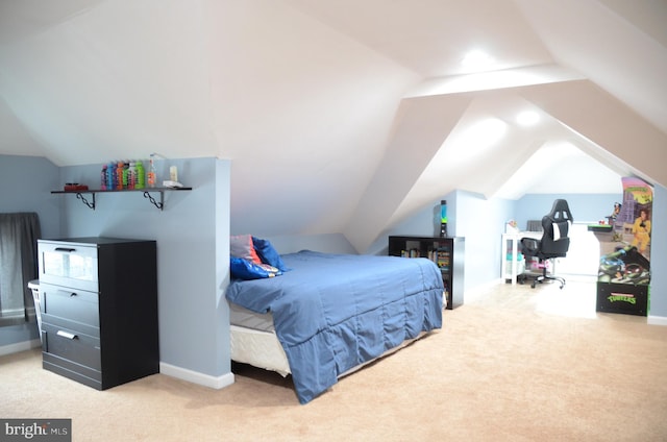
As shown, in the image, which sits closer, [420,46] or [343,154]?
[420,46]

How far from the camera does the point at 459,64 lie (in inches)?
140

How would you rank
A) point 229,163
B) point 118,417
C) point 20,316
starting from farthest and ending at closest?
point 20,316 → point 229,163 → point 118,417

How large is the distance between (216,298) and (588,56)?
273cm

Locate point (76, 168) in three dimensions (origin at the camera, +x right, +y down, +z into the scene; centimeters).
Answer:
(-232, -48, 427)

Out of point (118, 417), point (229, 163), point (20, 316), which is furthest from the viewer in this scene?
point (20, 316)

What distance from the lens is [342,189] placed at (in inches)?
191

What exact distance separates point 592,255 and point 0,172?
339 inches

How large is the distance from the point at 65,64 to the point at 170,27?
1067 millimetres

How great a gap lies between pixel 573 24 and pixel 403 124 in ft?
7.91

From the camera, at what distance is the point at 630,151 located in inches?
161

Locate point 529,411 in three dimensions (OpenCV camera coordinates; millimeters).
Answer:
(1216, 1177, 2924)

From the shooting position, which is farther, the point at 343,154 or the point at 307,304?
the point at 343,154

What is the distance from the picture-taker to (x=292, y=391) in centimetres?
321

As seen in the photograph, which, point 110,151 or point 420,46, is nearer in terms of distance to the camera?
point 420,46

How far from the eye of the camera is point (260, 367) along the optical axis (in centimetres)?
336

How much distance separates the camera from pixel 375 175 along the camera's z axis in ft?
16.7

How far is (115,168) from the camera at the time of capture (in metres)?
3.74

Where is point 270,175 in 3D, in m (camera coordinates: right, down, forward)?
(-0.52, -0.37, 3.90)

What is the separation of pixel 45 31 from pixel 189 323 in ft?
6.83

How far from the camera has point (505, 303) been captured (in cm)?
611

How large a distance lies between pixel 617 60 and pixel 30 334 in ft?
15.8

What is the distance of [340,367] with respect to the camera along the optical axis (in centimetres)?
333
